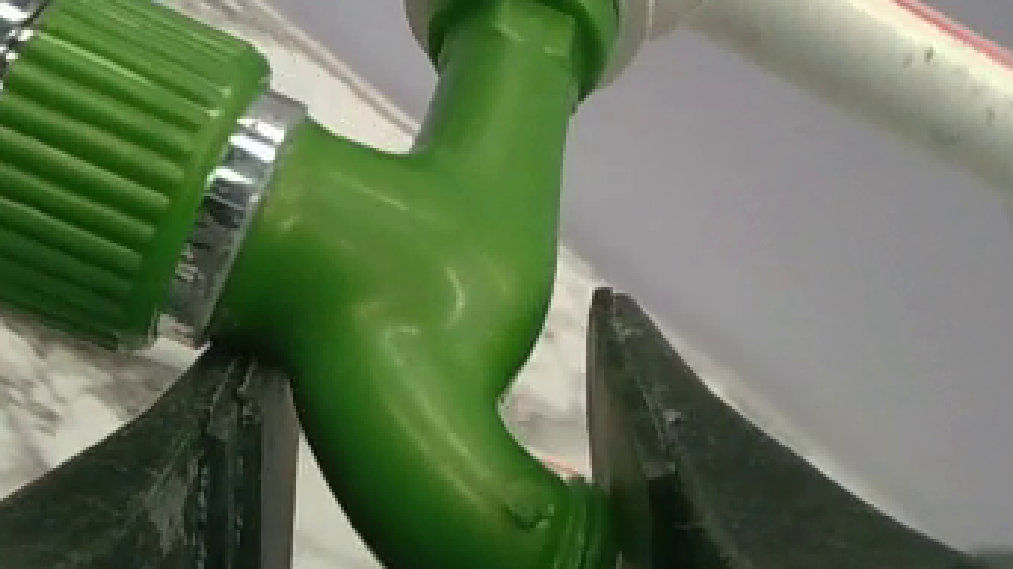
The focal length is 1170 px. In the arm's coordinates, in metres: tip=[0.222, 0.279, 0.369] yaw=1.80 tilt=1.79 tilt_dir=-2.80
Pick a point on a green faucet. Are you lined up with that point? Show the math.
Green faucet: at (111, 179)
Going straight down, the gripper lands at: (446, 332)
Error right in the picture ≈ -0.044 m
Error up in the picture ≈ -0.018 m, ignoring height (the point only appears above the landing spot because of the viewpoint)
Picture right, in the arm's axes = (cos(yaw), sin(yaw)) = (cos(1.80), sin(1.80)) = (-0.227, 0.974)
Picture up, in the arm's axes = (-sin(yaw), cos(yaw)) = (-0.974, -0.227)
Move = error right × picture right + error up × picture up = -0.044 × (-0.227, 0.974) + (-0.018) × (-0.974, -0.227) = (0.028, -0.039) m
New position = tip + move = (0.222, 0.279) + (0.028, -0.039) = (0.250, 0.240) m
Distance to move = √(0.028² + (-0.039)²) = 0.048 m
Lined up (within 0.02 m)? 0.048 ≥ 0.02, so no
